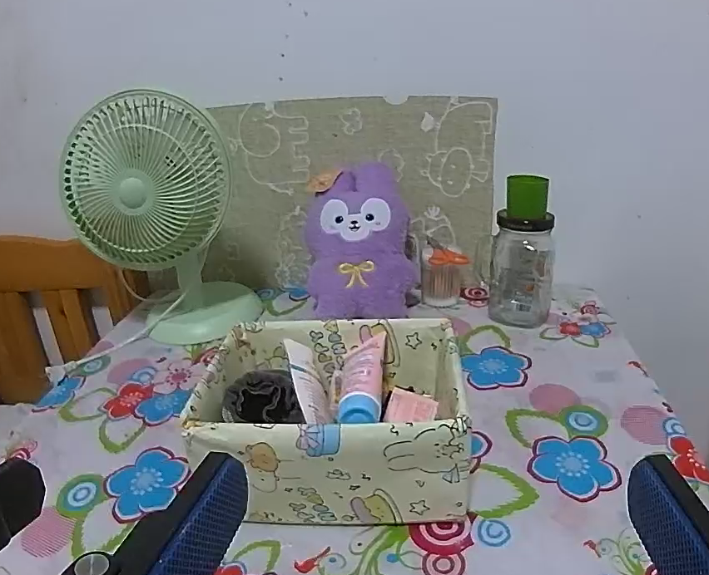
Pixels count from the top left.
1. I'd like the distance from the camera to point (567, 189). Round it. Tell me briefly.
Approximately 69 cm.
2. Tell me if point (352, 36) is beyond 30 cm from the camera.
Yes.
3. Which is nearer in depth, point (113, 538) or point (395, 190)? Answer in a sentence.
I'd say point (113, 538).
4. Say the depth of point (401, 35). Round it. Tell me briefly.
Close to 65 cm.
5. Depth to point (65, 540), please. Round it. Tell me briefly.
Close to 34 cm.
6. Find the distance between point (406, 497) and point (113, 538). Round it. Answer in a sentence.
I'd say 24 cm.
